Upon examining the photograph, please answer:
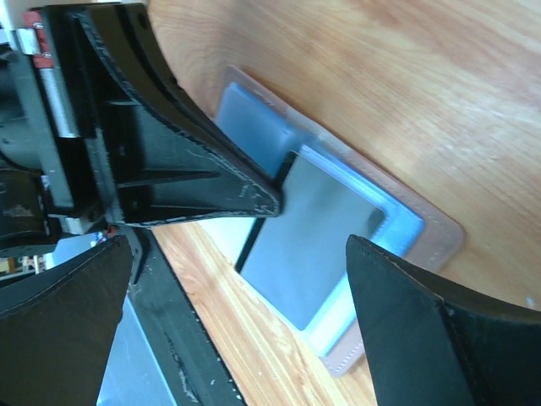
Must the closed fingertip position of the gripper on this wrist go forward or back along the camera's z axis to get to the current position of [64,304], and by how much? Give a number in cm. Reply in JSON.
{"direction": "back", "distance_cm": 5.9}

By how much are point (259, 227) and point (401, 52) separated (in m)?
0.109

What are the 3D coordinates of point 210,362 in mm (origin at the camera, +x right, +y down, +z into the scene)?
(-51, 134, 302)

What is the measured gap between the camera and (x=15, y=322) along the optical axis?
0.069 meters

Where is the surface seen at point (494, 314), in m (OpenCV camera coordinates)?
(0.044, 0.022, 0.075)

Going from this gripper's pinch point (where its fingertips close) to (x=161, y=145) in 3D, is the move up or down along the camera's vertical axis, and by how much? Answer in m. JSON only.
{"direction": "up", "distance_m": 0.044}

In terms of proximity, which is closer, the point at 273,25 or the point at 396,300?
the point at 396,300

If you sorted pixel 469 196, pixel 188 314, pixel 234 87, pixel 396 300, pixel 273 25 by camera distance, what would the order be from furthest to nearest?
pixel 188 314 > pixel 234 87 > pixel 273 25 > pixel 469 196 > pixel 396 300

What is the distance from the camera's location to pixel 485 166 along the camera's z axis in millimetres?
134

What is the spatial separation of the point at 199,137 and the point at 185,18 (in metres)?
0.142

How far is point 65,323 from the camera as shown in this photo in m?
0.090

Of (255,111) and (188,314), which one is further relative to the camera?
(188,314)

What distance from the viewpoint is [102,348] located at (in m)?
0.114

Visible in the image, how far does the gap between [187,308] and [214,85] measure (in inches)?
7.70

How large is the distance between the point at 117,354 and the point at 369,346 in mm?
481

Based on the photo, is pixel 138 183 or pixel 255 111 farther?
pixel 255 111

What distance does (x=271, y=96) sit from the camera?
20.4cm

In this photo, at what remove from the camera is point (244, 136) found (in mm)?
212

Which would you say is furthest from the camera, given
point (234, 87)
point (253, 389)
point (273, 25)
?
point (253, 389)

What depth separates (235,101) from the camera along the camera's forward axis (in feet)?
0.710

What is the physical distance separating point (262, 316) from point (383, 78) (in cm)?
16.4

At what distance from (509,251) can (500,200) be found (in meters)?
0.018

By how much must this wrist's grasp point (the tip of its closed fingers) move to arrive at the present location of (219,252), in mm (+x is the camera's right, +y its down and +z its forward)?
(-19, 20, 122)

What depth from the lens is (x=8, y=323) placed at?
0.067 meters

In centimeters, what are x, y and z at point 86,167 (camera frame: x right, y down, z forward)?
(-8.7, -1.7, 16.4)

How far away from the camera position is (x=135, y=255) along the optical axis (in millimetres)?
368

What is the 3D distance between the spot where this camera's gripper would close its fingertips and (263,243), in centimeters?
6.0
